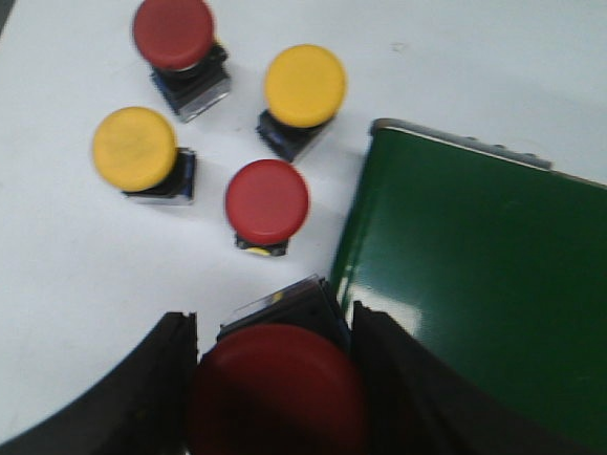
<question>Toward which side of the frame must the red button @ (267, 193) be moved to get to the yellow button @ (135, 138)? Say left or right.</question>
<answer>Left.</answer>
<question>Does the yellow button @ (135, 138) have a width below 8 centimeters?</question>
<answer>Yes.</answer>
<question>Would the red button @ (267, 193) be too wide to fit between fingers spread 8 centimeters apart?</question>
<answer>No.</answer>
